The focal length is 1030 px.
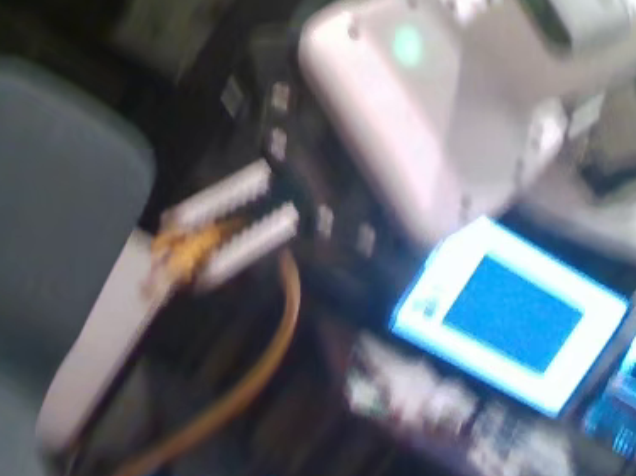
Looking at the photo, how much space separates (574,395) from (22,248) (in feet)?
4.201

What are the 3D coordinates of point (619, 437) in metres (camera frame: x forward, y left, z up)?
(2.406, -0.675, -0.450)

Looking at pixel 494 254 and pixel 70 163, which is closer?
pixel 70 163

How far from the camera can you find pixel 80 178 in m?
1.668

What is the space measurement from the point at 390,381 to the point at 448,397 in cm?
17.7

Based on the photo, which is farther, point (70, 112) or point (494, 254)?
point (494, 254)

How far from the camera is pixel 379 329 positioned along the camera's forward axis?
2294 mm

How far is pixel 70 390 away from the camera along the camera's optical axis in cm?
245.6

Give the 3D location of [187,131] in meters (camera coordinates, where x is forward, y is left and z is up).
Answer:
(2.574, 0.327, 0.268)

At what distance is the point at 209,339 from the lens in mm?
2506

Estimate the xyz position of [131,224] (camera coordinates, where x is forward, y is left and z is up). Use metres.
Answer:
(1.702, 0.310, 0.023)

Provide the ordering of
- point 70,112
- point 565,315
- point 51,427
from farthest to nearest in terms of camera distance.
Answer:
1. point 51,427
2. point 565,315
3. point 70,112

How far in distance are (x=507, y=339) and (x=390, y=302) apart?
25.7 cm

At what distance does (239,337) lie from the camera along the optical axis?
251.2 cm

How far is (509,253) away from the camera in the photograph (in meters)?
2.178

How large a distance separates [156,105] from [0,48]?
0.395 metres

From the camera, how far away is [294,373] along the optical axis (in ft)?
8.110

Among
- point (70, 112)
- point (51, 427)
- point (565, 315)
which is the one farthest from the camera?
point (51, 427)

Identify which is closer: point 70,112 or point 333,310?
point 70,112

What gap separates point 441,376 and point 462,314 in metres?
0.160

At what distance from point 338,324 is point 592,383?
59.7 cm

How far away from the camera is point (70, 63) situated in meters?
2.432

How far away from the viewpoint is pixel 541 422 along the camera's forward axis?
2320 millimetres
